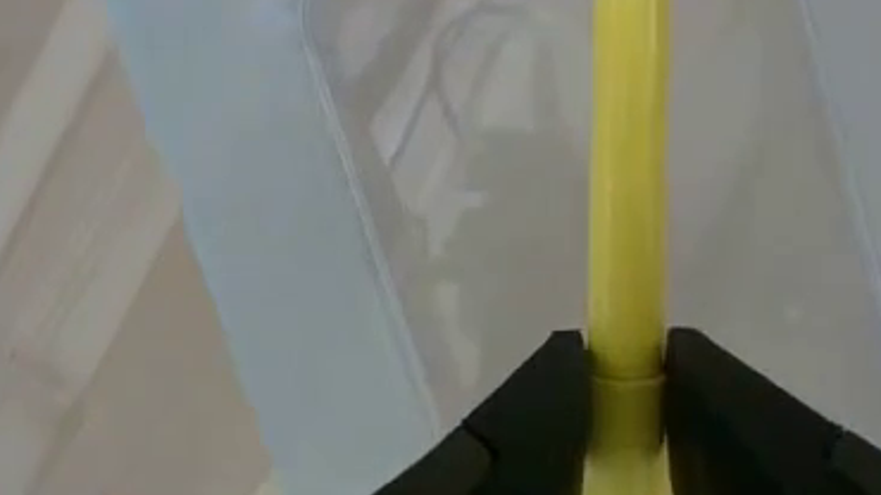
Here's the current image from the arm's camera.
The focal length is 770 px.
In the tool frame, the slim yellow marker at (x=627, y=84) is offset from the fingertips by 0.1 inches to the right, 1.5 inches up and 0.3 inches forward.
